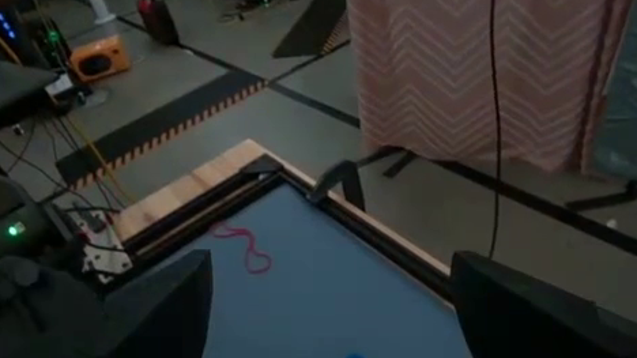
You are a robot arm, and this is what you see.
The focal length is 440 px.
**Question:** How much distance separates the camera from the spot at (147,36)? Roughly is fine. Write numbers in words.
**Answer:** fifteen feet

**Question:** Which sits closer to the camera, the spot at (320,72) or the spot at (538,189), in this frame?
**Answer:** the spot at (538,189)

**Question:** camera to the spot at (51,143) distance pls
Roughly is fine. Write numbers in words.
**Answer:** ten feet

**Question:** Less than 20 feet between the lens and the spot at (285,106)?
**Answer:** yes

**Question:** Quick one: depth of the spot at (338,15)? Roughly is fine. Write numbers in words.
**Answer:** thirteen feet

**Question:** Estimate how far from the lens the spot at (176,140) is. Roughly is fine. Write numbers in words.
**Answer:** nine feet

